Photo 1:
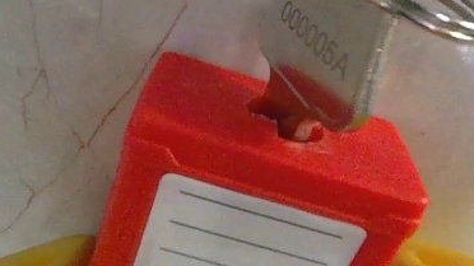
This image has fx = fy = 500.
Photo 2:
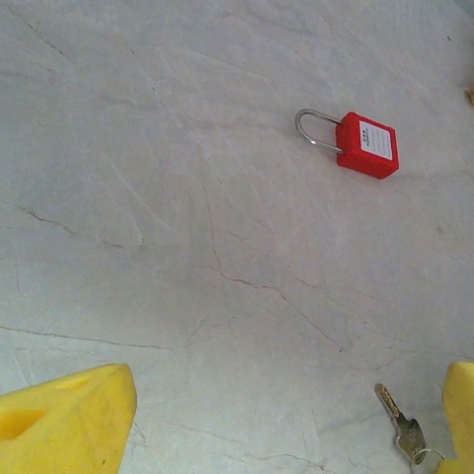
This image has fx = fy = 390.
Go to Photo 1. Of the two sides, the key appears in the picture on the right.
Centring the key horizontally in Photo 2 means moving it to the left.
